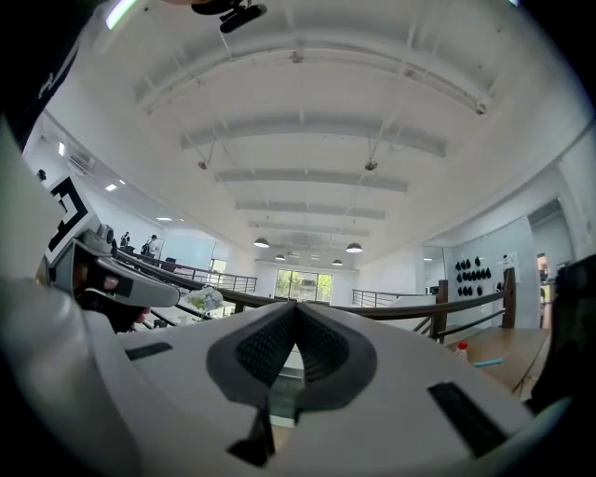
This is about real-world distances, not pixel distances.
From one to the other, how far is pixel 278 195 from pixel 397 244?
388.9cm

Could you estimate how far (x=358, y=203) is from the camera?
4.135 metres

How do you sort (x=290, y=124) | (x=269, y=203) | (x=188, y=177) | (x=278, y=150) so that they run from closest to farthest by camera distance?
(x=290, y=124) < (x=278, y=150) < (x=188, y=177) < (x=269, y=203)

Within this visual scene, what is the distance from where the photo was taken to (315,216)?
510.9 centimetres

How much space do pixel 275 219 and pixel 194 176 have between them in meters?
3.294

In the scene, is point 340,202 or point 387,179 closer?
point 387,179

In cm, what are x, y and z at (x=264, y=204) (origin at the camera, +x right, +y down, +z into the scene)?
(-124.6, -113.1, 490.5)

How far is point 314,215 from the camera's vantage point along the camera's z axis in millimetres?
5032

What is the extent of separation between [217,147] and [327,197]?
322.6cm

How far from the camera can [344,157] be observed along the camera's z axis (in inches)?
107.56

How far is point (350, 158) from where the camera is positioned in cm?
271.2

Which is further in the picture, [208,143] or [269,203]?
[269,203]

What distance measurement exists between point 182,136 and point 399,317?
4.465m

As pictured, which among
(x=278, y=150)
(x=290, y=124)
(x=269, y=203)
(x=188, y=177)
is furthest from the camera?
(x=269, y=203)

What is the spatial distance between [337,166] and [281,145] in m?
1.333

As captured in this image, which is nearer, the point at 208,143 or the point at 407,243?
the point at 208,143

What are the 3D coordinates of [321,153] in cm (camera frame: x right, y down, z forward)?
(48.7, -174.7, 270.0)

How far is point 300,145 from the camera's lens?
2.584 m

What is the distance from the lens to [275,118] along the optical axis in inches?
78.40

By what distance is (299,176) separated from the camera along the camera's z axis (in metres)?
3.416

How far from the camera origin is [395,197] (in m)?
3.497

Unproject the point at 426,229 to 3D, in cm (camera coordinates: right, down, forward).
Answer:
(281.1, -13.8, 247.5)

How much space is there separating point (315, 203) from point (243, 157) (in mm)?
2592
